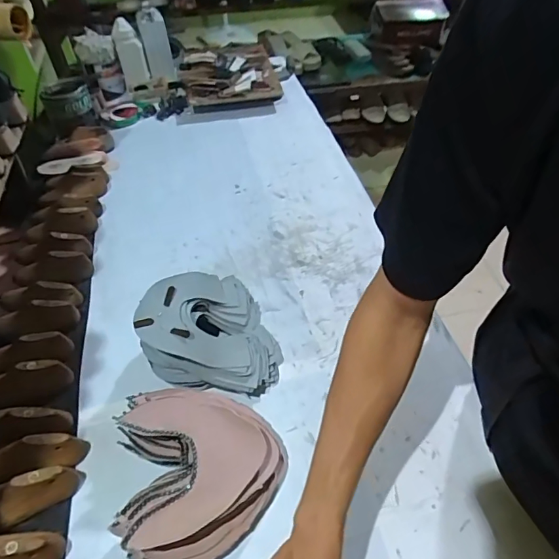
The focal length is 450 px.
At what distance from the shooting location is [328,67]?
1734 millimetres

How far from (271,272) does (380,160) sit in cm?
176.2

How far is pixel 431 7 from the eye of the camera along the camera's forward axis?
1.914 metres

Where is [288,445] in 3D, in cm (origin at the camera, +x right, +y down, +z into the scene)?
(1.3, 22.6, 62.1)

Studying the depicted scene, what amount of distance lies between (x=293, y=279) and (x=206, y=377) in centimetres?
26.3

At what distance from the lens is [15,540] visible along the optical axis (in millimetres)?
507

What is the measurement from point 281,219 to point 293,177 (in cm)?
14.5

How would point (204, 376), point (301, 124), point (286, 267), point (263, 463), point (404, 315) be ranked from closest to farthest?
point (404, 315)
point (263, 463)
point (204, 376)
point (286, 267)
point (301, 124)

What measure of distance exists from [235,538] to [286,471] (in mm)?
96

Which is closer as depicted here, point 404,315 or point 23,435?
point 404,315

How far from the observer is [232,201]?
0.980 meters

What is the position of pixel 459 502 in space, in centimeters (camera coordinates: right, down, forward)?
(22.4, 27.8, 56.6)

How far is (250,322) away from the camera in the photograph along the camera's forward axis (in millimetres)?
736

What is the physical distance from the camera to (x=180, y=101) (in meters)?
1.250

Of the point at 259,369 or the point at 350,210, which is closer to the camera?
the point at 259,369

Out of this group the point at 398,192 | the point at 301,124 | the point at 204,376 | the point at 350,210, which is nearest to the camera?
the point at 398,192

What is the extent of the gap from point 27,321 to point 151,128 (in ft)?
2.304

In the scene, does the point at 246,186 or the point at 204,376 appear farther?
the point at 246,186

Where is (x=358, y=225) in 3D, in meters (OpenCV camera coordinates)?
(0.163, -0.111, 0.915)

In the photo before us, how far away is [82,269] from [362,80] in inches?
52.87

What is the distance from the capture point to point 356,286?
31.74 inches

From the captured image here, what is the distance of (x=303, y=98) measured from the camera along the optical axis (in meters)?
1.291

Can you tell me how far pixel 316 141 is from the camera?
1.114 meters
